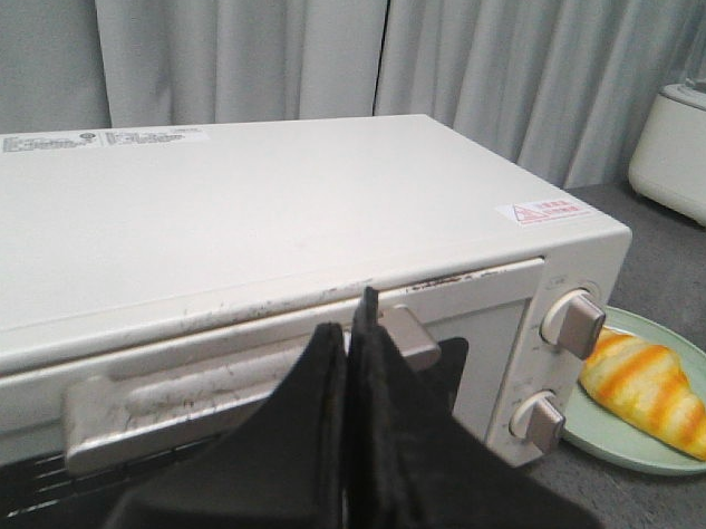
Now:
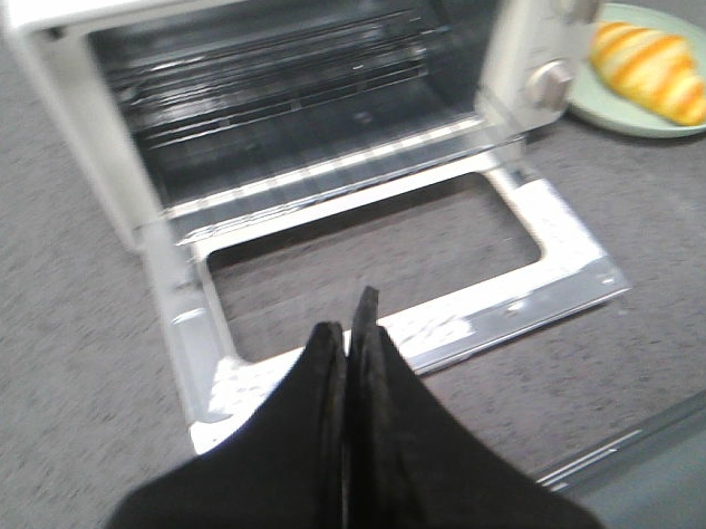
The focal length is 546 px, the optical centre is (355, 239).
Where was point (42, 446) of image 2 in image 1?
out of view
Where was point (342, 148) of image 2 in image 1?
hidden
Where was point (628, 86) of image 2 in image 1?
[620, 403]
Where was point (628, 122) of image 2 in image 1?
[630, 455]
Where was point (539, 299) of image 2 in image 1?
out of view
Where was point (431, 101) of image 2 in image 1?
hidden
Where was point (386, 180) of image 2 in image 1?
out of view
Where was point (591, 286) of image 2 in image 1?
out of view
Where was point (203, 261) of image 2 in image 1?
out of view
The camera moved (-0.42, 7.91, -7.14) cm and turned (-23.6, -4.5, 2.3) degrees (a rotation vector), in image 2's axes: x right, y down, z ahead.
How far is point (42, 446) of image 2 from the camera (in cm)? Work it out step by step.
Match in image 1: out of view, so can't triangulate
Depth ~ 32.1 cm
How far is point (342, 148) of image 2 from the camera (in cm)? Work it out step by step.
Match in image 1: hidden, so can't triangulate
Depth ~ 41.7 cm
